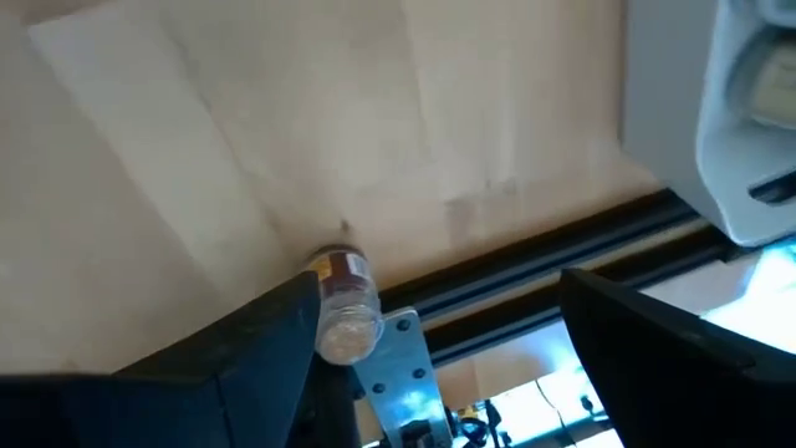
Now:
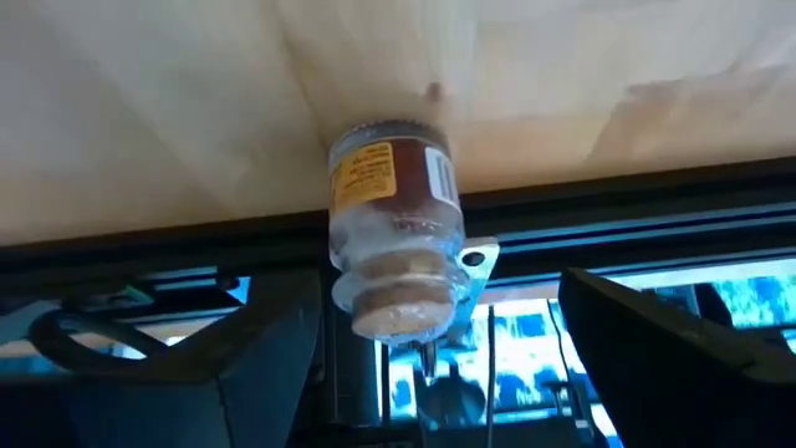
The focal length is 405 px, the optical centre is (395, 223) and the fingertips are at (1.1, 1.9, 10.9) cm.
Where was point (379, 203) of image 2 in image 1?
[324, 282]
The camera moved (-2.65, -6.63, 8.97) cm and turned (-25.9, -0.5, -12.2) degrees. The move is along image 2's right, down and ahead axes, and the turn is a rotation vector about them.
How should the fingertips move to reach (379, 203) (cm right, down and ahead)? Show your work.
In image 1: (324, 282)
Lens distortion: small
Without the rotation = (324, 282) rotated by (25.9, 0.5, 12.2) degrees = (333, 79)
Shift in y = 79 - 203 = -124 px
Pixels from centre = 79 - 223 = -144 px
Depth = (focal length · move down - pixels from centre · move ahead) / shift = (405 · (-6.63) - (-144) · 8.97) / (-124) = (-2685.15 - (-1291.68)) / (-124) = -1393.47 / (-124) = 11.2 cm
Right of the camera = (x - centre x) · depth / focal length = (379 - 395) · 11.2 / 405 = -0.4 cm
Down from the camera = (y - centre y) · depth / focal length = (203 - 223) · 11.2 / 405 = -0.6 cm
Offset = (right, down, depth) - fingertips = (-0.4, -0.6, 11.2) - (1.1, 1.9, 10.9) = (-1.5, -2.5, 0.3) cm
Between the fingers? no
